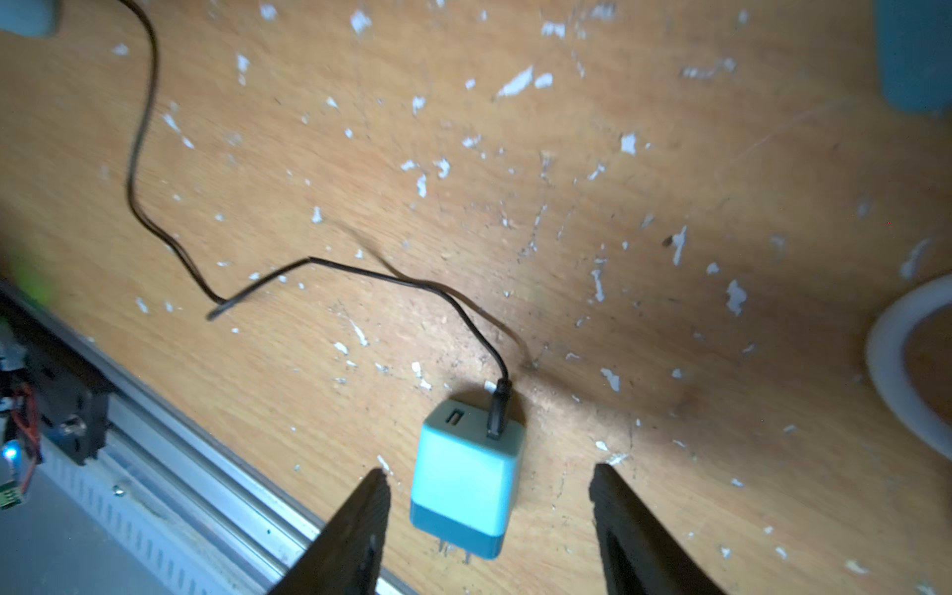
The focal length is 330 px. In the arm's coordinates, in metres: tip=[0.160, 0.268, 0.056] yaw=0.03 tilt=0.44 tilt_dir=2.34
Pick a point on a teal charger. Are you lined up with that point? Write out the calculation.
Teal charger: pixel (464, 464)
Where the gripper would land: (518, 405)
Gap right in the image ≈ -0.015 m
Gap up in the image ≈ -0.013 m
Image right, in the arm's axes = (cos(yaw), sin(yaw)) = (cos(0.03), sin(0.03)) = (1.000, 0.030)
Image up, in the arm's axes = (-sin(yaw), cos(yaw)) = (-0.030, 1.000)
Move = gap right × image right + gap up × image up = -0.015 × (1.000, 0.030) + (-0.013) × (-0.030, 1.000) = (-0.015, -0.013) m
New position = tip + move = (0.160, 0.268) + (-0.015, -0.013) = (0.145, 0.255) m
Distance to move = √((-0.015)² + (-0.013)²) = 0.01985 m
Lined up (within 0.02 m)? 0.01985 < 0.02, so yes
